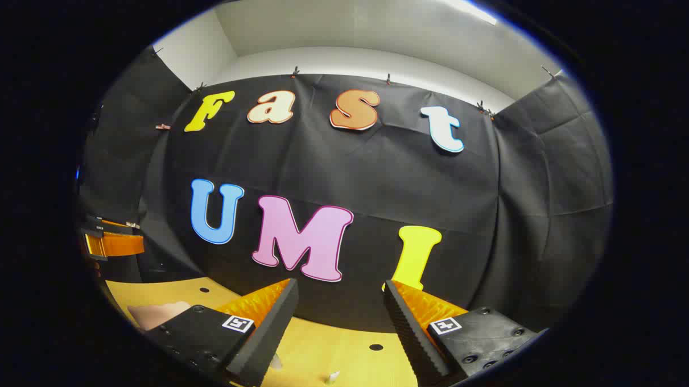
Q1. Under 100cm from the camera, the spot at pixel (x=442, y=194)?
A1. yes

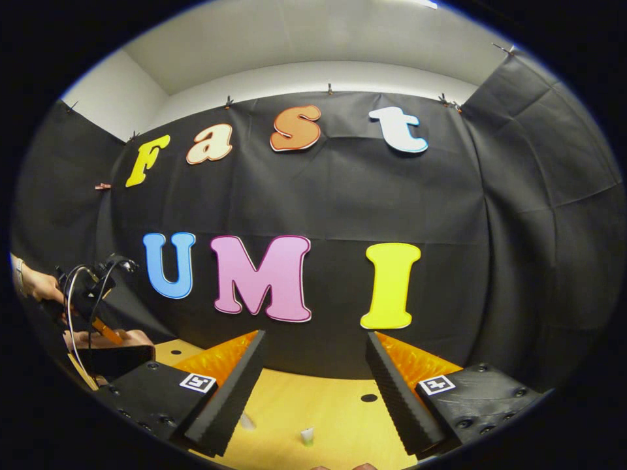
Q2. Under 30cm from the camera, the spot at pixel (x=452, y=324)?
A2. no

